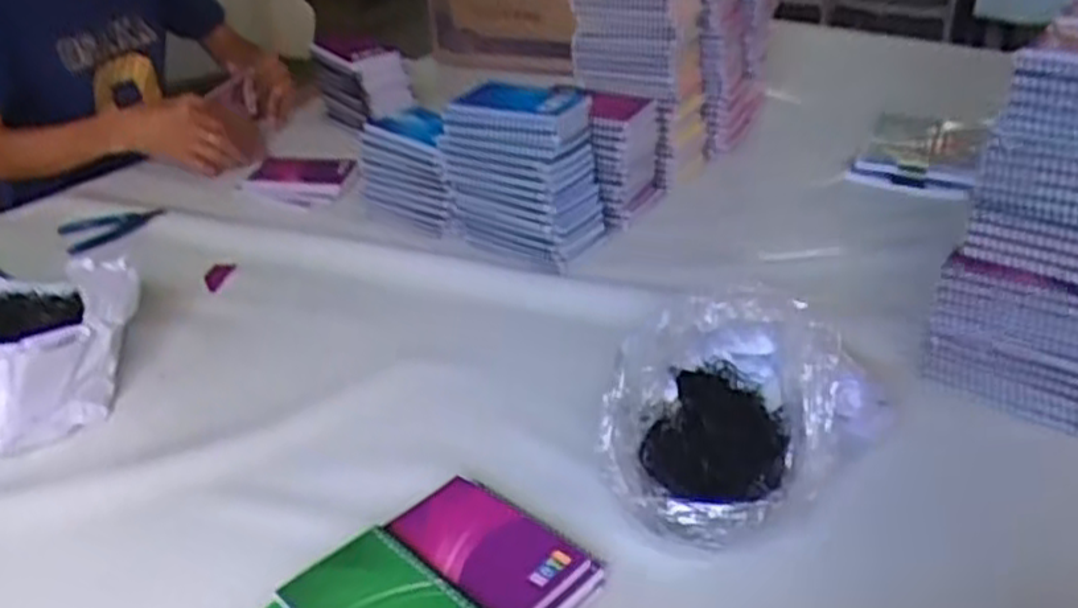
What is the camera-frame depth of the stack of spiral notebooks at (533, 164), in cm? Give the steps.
Edge pixels: (552, 86), (553, 269)
Physical size parallel to the image plane ≈ 19.9 cm
Apparent size = √((553 − 552)² + (269 − 86)²) = 183 px
Focal length ≈ 920 px
Depth = focal length × physical size ÷ apparent size = 920 × 19.9 ÷ 183 = 100.0 cm
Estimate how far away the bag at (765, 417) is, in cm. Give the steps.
Edge pixels: (620, 499), (834, 329)
Physical size parallel to the image plane ≈ 19.2 cm
Apparent size = √((834 − 620)² + (499 − 329)²) = 273 px
Depth = focal length × physical size ÷ apparent size = 920 × 19.2 ÷ 273 = 64.7 cm
